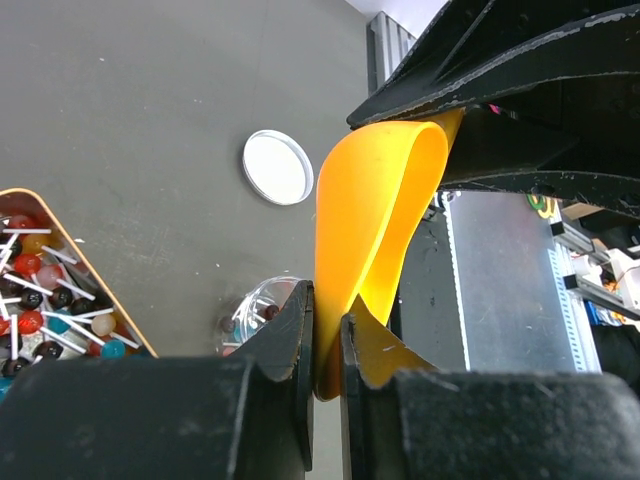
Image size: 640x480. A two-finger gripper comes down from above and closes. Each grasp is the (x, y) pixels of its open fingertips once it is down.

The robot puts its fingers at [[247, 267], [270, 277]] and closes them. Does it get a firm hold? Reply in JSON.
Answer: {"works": false, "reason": "misses"}

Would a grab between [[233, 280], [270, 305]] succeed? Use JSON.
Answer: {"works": true}

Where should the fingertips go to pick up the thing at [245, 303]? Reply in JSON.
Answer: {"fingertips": [[220, 282], [276, 312]]}

